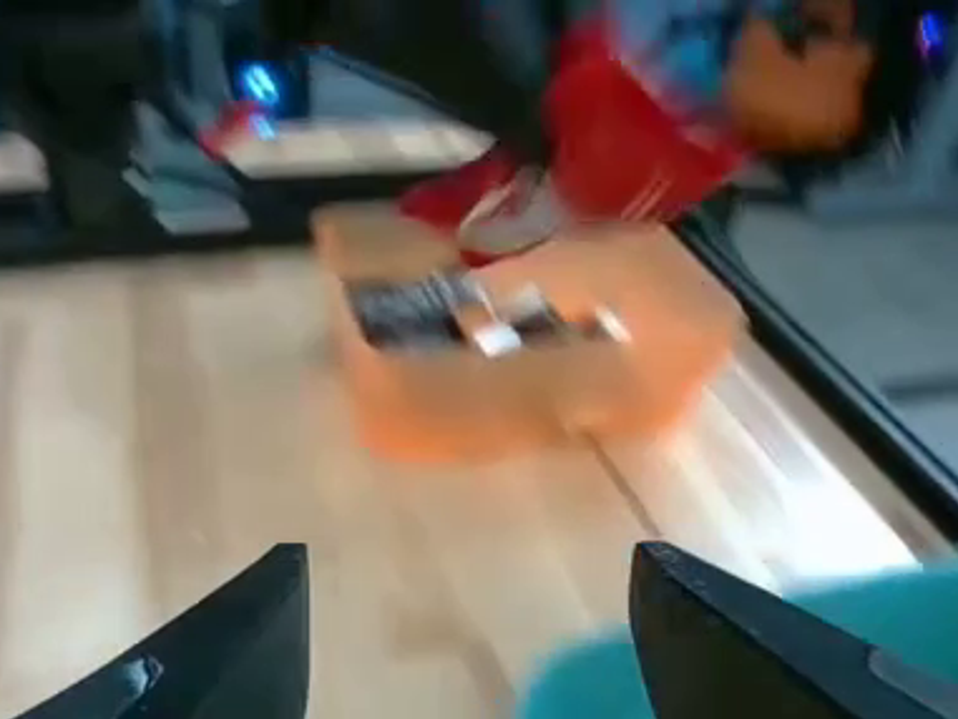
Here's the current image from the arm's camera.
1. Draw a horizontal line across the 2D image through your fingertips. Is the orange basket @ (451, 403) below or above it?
The orange basket @ (451, 403) appears above the fingertips in the 2D image.
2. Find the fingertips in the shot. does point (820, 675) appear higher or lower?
Point (820, 675) is lower in the shot.
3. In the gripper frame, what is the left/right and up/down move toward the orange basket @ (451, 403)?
The gripper should go 0.4 centimeters right and 5.4 centimeters down.
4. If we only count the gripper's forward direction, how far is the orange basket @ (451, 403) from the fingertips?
Estimated 24.8 centimeters.
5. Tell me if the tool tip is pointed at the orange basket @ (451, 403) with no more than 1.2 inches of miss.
No.
